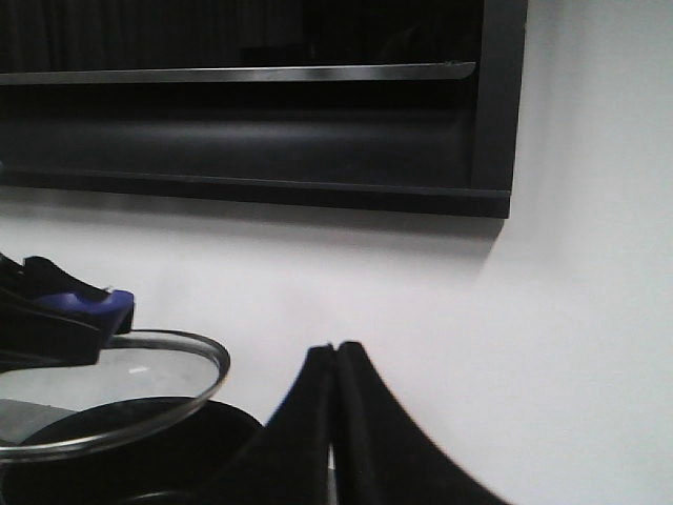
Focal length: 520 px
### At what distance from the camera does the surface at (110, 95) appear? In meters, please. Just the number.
0.598

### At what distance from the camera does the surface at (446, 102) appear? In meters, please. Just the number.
0.496

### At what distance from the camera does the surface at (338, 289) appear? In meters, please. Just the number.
0.572

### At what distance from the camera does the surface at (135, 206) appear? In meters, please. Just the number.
0.644

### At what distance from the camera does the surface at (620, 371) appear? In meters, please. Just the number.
0.497

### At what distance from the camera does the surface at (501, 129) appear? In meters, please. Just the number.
0.433

